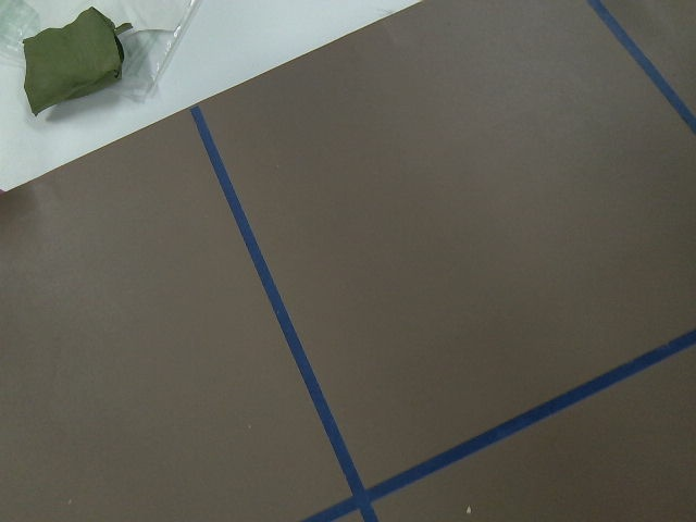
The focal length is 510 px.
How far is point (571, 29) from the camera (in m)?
0.485
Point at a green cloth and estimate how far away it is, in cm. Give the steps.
Pixel: (71, 60)
Endpoints: (24, 82), (118, 38)
Size in the image = sqrt((118 - 24)^2 + (82 - 38)^2) = 104 px
True size ≈ 12.4 cm
Depth = focal length * true size / size in the image = 510 * 12.4 / 104 = 60.8 cm
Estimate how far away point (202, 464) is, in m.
0.402
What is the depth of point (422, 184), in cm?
45.3
